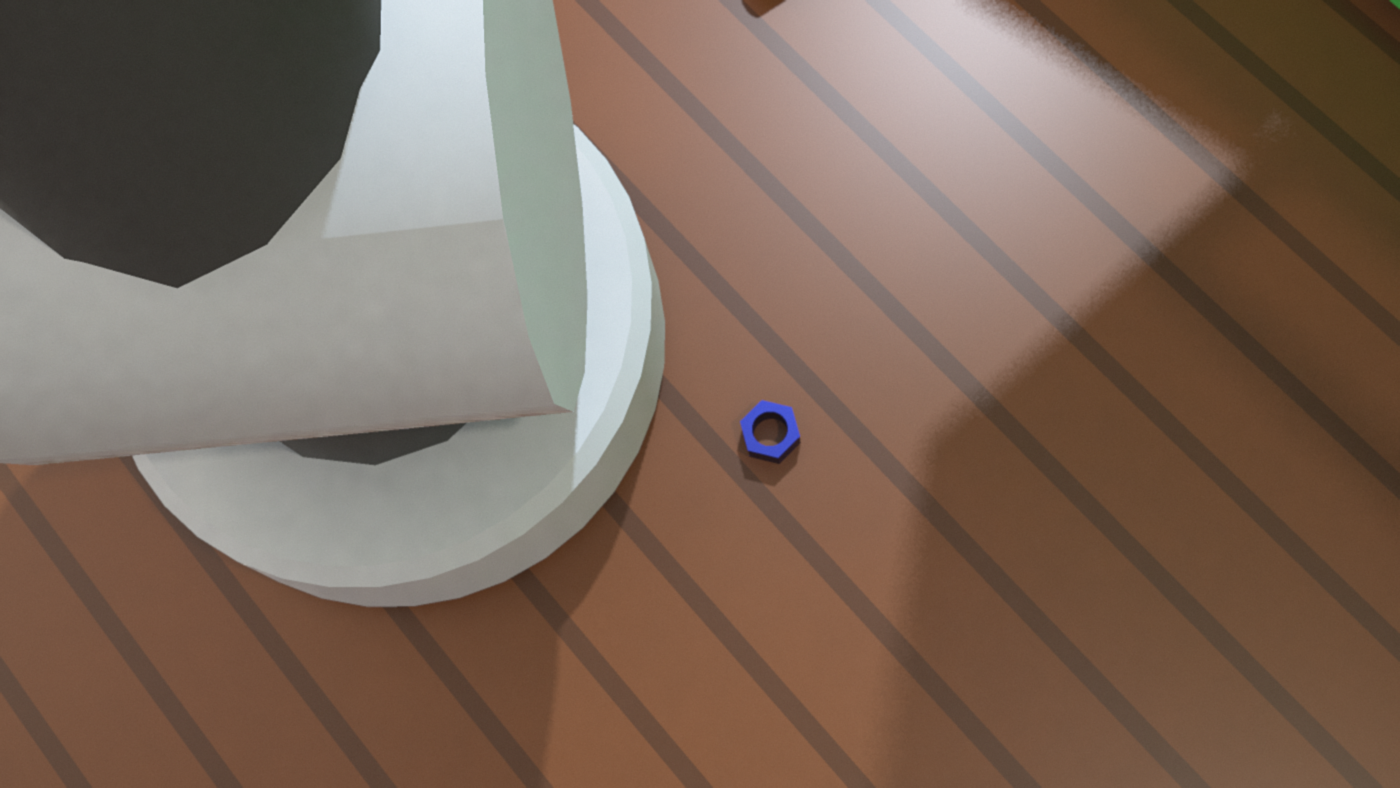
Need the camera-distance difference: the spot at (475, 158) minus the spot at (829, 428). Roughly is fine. -134mm
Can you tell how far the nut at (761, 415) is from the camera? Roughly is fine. 373mm
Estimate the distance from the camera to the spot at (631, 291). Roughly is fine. 353mm
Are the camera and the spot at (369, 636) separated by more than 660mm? no
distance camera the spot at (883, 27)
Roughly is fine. 406mm
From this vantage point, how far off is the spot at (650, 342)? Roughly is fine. 357mm
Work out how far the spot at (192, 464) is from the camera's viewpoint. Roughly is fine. 351mm
